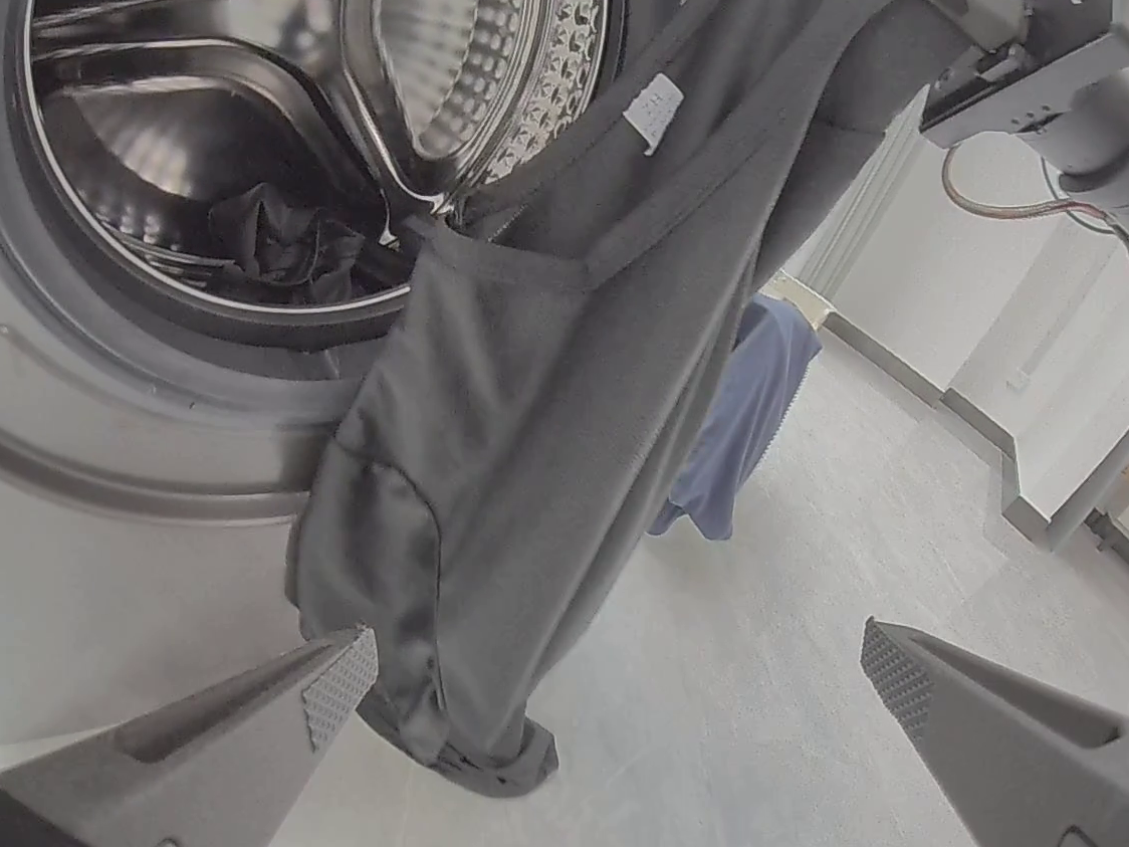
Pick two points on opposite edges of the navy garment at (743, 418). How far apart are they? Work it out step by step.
True span ≈ 30.6 cm
Endpoints: (697, 527), (792, 306)
Span in the image = √((792 - 697)² + (527 - 306)²) = 241 px
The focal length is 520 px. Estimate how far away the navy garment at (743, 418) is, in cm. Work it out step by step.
Distance = focal length × true span / span in the image = 520 × 30.6 / 241 = 66.0 cm
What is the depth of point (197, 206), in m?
0.379
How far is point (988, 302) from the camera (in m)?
1.912
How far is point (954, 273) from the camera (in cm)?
198.6
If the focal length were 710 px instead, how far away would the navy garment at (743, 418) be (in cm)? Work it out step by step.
Distance = focal length × true span / span in the image = 710 × 30.6 / 241 = 90.1 cm
